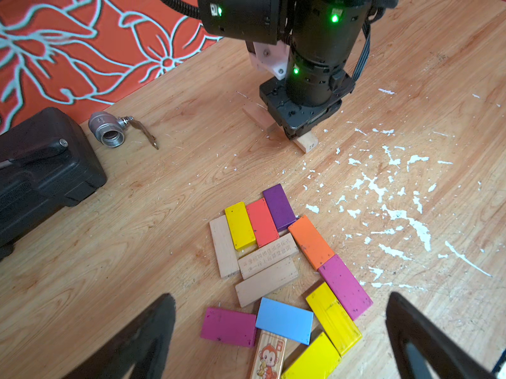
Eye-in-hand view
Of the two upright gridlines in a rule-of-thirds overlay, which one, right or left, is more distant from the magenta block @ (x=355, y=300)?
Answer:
left
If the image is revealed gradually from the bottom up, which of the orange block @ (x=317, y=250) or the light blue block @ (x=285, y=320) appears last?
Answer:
the orange block
